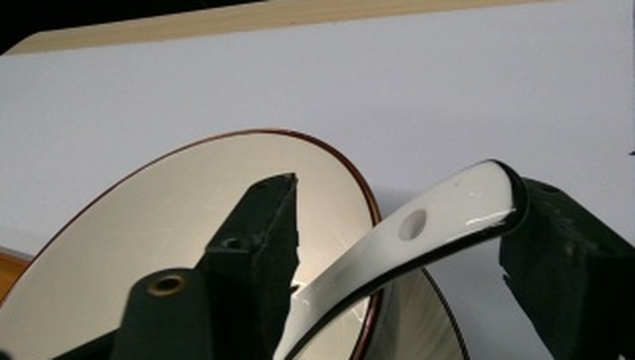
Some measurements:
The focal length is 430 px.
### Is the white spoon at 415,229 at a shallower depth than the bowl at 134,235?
Yep

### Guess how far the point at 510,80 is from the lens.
22.0 cm, roughly.

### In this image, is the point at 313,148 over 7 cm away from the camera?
Yep

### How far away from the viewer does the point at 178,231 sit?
I'd say 15.7 cm.

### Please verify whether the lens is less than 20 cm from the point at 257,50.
Nope

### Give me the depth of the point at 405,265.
Close to 8.3 cm.

